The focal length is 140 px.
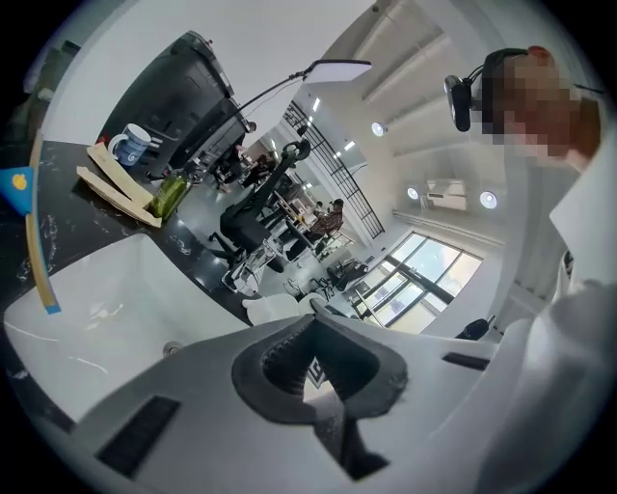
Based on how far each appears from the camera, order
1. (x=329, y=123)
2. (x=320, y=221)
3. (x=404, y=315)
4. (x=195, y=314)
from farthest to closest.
(x=329, y=123) → (x=404, y=315) → (x=320, y=221) → (x=195, y=314)

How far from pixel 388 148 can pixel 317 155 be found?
2.75 m

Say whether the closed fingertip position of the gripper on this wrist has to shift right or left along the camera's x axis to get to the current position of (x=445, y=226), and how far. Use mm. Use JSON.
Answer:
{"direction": "right", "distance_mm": 4432}

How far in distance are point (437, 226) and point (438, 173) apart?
5.947 feet

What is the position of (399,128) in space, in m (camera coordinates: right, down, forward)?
(2.978, -3.882, 3.688)

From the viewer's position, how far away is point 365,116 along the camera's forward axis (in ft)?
12.83

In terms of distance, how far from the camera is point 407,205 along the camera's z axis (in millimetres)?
5650

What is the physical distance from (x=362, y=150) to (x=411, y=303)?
5.49 m

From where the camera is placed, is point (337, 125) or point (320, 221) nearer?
point (320, 221)

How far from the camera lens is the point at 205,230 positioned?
1284 mm

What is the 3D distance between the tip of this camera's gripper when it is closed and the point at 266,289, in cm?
158.3

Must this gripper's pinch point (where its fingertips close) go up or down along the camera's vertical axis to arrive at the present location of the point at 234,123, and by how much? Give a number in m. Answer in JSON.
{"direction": "up", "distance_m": 1.312}

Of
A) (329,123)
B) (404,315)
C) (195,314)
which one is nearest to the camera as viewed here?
(195,314)

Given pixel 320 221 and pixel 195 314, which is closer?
pixel 195 314

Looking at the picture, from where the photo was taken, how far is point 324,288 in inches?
127.47

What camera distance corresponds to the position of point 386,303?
425.1 cm

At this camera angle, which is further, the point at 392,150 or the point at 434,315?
the point at 392,150

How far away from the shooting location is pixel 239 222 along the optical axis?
86.0 centimetres

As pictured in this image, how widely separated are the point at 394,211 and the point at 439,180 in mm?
2349

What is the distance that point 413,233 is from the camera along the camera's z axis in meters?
5.18

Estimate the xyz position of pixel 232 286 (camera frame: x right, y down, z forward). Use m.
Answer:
(-0.195, 0.104, 0.333)

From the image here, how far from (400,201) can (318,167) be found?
12.547 ft

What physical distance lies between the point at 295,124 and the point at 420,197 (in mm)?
5281

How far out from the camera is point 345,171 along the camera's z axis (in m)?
5.20

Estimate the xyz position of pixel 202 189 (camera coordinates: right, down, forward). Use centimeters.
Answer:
(-152.6, -77.7, 172.6)

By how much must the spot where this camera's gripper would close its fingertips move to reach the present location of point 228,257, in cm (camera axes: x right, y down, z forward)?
(-66.9, 5.0, 98.1)

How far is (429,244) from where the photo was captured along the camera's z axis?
4462 millimetres
